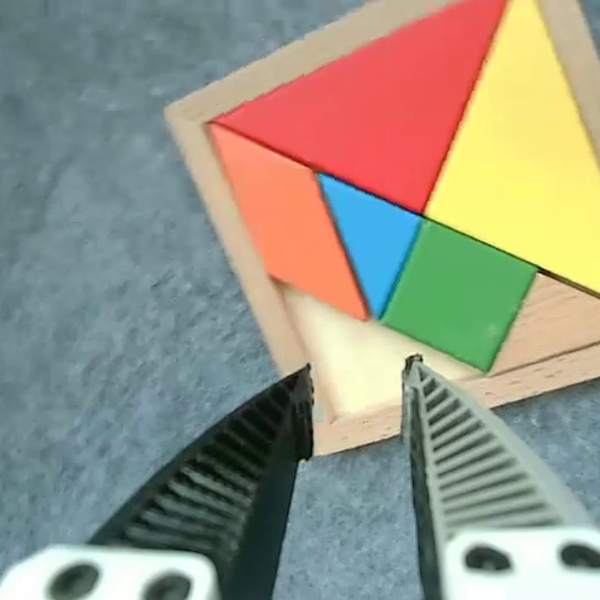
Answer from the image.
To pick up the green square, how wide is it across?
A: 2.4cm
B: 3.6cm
B

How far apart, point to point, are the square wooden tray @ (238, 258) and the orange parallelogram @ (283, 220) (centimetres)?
1.9cm

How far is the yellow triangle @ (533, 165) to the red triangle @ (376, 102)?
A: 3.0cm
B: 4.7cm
B

